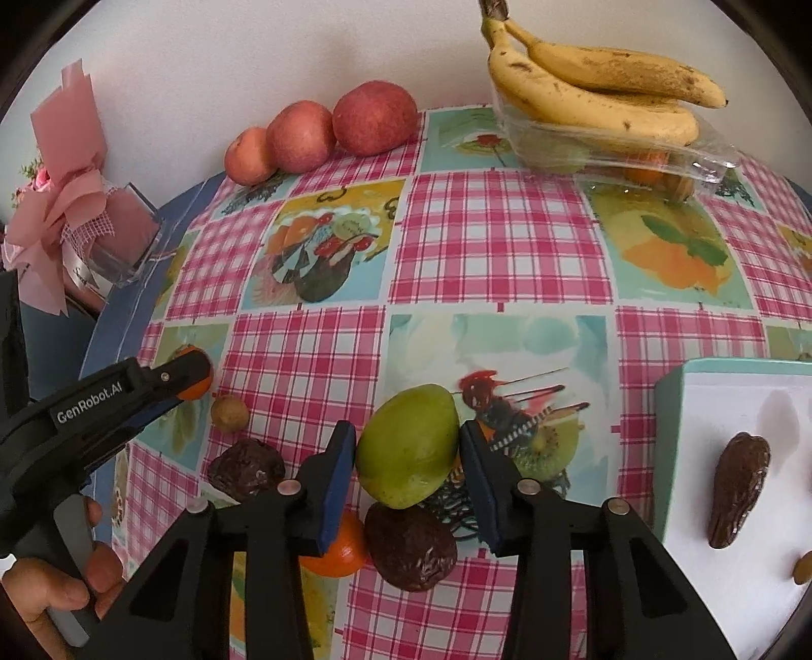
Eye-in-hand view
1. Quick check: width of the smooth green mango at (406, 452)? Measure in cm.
Measured across, the smooth green mango at (406, 452) comes to 3.5 cm.
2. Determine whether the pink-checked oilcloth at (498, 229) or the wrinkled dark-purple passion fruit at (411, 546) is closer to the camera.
Of the pink-checked oilcloth at (498, 229) and the wrinkled dark-purple passion fruit at (411, 546), nearest the camera position is the wrinkled dark-purple passion fruit.
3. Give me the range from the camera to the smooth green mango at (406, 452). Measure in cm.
Measured from the camera, the smooth green mango at (406, 452) is 10.1 cm away.
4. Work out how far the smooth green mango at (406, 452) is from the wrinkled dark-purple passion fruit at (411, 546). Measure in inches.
The distance of the smooth green mango at (406, 452) from the wrinkled dark-purple passion fruit at (411, 546) is about 1.6 in.
